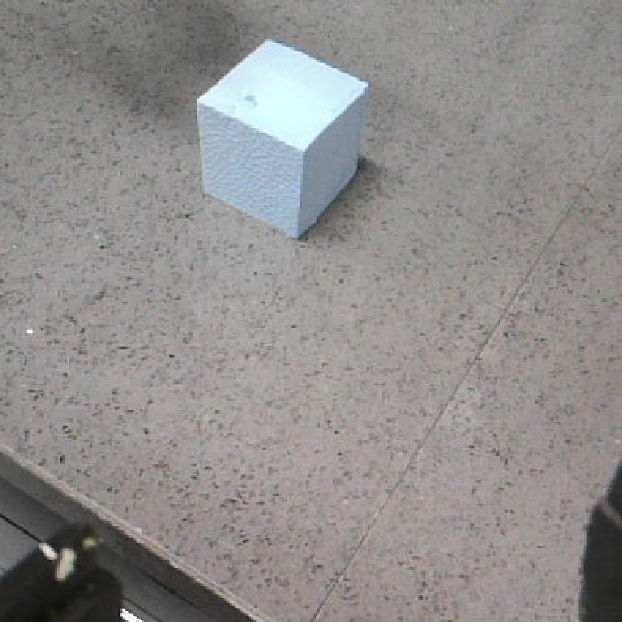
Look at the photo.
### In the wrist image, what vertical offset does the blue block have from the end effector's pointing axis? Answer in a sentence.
The up/down offset of the blue block from the tool axis, in the end effector's frame, is 48 mm up.

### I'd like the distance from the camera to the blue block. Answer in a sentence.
Relative to the camera, the blue block sits at a depth of 362 mm.

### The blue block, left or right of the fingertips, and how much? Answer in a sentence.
The off-center distance of the blue block from the gripper centerline is 28 mm left.

